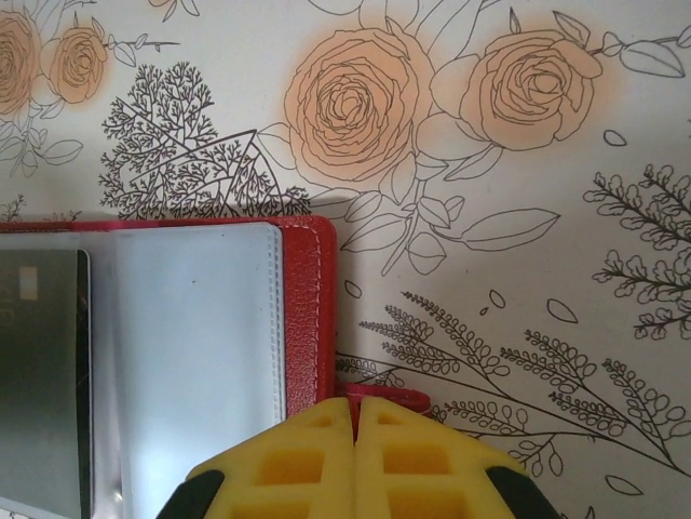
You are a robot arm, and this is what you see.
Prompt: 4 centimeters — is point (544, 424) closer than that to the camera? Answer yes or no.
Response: no

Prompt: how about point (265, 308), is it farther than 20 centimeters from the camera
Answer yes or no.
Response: no

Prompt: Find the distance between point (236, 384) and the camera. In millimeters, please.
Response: Maybe 113 millimeters.

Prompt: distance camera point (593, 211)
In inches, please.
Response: About 3.4 inches.

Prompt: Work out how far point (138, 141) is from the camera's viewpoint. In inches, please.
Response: It's roughly 5.3 inches from the lens.

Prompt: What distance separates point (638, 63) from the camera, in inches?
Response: 3.3 inches, roughly.

